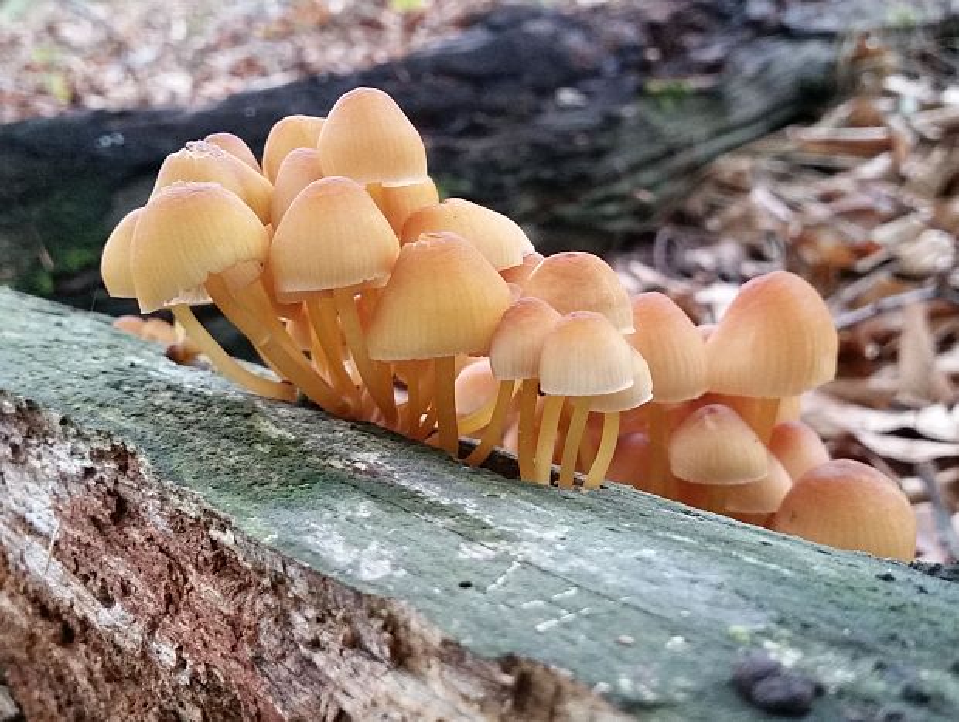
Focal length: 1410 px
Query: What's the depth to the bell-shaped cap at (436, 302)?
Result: 214 mm
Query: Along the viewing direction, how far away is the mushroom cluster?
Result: 217 mm
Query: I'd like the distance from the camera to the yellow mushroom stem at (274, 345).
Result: 240 mm
